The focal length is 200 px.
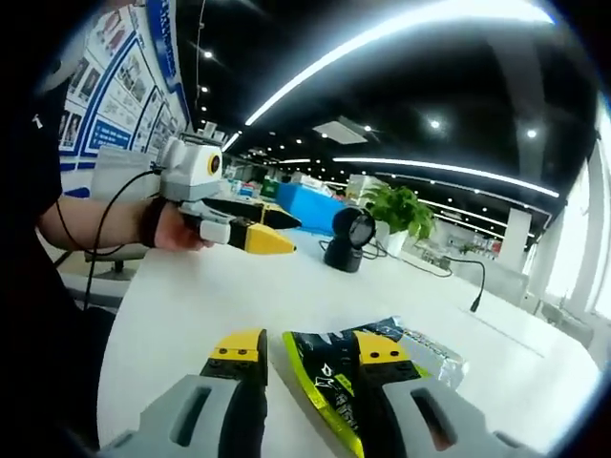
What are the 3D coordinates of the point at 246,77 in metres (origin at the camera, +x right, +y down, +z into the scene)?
(-1.311, -2.955, 2.746)

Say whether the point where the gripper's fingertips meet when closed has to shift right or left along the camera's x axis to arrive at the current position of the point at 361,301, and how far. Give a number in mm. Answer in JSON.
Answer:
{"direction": "right", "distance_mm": 55}

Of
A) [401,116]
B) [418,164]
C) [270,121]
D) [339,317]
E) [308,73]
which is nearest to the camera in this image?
[339,317]

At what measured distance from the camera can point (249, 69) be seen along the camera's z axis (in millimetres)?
2469

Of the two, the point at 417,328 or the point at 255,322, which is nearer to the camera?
the point at 255,322

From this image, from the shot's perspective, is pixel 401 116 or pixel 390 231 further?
pixel 401 116

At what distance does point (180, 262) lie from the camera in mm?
218

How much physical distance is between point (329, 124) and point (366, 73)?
1667mm

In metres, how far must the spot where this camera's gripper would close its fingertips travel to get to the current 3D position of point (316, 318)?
0.091

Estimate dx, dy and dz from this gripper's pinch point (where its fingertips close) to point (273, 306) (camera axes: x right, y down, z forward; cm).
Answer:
(-5.9, 2.2, 8.1)

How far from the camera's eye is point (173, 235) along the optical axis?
8.29 inches

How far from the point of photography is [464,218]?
4503mm

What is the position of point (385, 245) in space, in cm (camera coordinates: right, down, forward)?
(31.1, 4.4, 89.0)

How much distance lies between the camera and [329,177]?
5.709m

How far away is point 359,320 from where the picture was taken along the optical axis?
0.231 meters

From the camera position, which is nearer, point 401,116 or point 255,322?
point 255,322

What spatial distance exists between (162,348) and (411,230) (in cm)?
85.8

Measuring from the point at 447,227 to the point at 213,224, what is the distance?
19.457 ft

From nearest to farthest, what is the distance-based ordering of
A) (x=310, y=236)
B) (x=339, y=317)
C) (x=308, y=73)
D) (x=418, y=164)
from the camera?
(x=339, y=317)
(x=310, y=236)
(x=308, y=73)
(x=418, y=164)

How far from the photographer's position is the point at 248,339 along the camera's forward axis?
8.7 cm

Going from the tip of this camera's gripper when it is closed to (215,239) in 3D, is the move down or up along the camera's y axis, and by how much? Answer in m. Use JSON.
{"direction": "up", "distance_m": 0.052}

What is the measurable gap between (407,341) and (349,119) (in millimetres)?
4191

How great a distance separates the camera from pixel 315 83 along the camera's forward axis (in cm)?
268.7

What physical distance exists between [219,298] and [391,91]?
3.258 meters

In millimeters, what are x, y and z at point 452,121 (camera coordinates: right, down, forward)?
(2093, -1765, 2225)

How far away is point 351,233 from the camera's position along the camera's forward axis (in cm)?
40.0

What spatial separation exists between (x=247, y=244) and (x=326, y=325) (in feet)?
0.384
